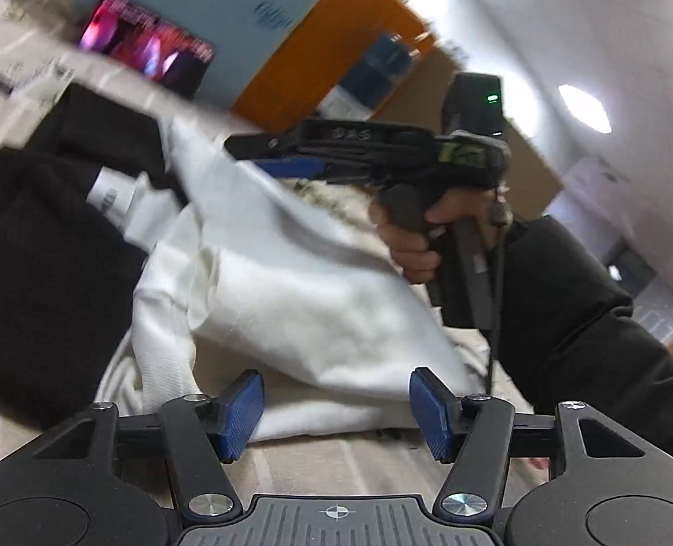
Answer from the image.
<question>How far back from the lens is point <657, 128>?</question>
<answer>About 291.9 cm.</answer>
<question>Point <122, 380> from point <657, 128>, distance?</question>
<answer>About 427.3 cm.</answer>
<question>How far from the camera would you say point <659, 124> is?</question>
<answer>About 283.9 cm.</answer>
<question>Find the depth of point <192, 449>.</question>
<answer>About 7.6 cm.</answer>
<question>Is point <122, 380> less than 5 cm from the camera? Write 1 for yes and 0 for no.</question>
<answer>0</answer>
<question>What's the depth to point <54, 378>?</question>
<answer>About 9.9 cm.</answer>
